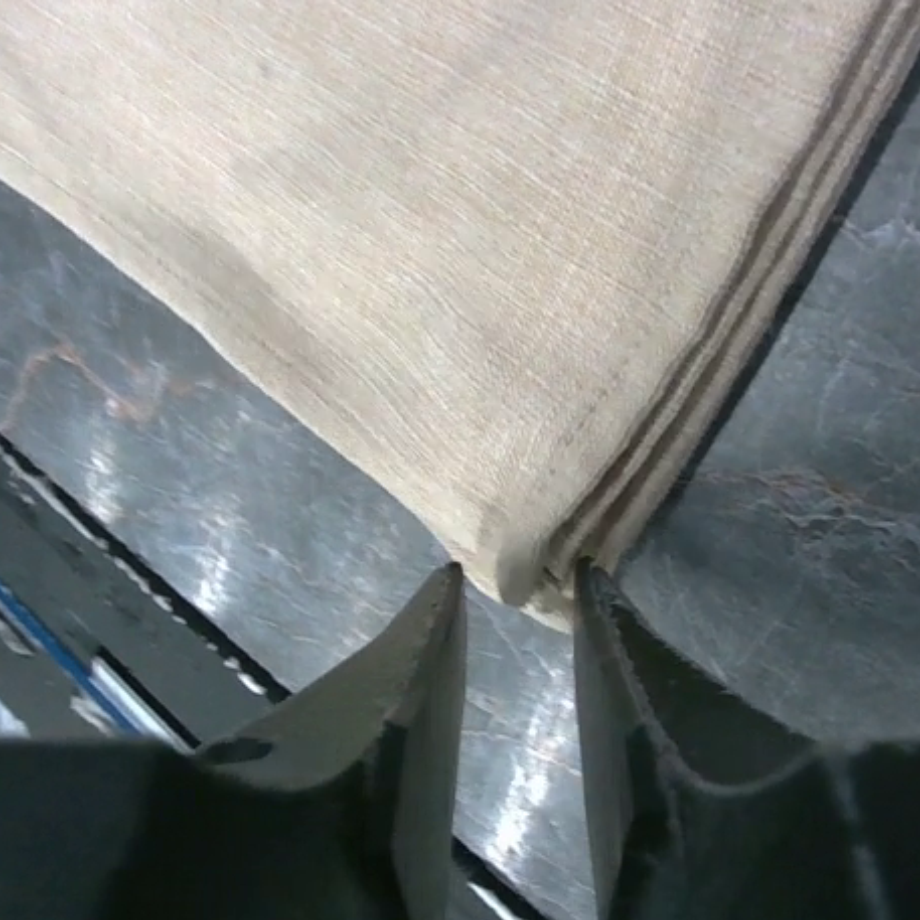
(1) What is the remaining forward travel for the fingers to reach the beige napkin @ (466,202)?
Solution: Roughly 5.4 cm.
